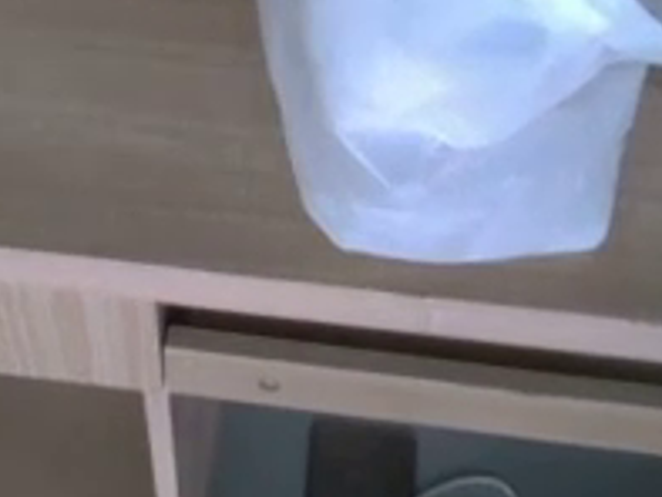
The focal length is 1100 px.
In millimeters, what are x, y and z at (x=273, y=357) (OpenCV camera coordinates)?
(-30, 54, 546)

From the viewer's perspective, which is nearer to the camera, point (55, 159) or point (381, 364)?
point (55, 159)

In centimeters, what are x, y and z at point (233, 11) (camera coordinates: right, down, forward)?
(-5.0, -11.4, 54.4)

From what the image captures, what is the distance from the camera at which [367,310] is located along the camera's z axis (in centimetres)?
46.4

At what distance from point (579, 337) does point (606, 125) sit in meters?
0.086

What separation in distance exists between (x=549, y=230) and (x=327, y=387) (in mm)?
165

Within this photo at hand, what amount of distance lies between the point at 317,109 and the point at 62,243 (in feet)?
0.411

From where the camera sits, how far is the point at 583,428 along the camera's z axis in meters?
0.580

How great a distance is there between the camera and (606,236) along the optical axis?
47.6 cm

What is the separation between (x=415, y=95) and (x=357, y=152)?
0.027 meters

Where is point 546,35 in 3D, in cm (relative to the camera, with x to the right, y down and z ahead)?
(6.6, -6.7, 36.5)

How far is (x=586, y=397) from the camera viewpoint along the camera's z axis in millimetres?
549

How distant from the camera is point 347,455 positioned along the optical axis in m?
1.164

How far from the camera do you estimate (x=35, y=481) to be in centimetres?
98.8

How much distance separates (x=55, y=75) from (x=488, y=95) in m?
0.223

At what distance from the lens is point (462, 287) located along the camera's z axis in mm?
458

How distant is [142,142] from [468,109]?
0.553ft

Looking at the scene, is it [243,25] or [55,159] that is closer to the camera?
[55,159]

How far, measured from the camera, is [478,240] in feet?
1.426

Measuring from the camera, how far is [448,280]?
0.459m
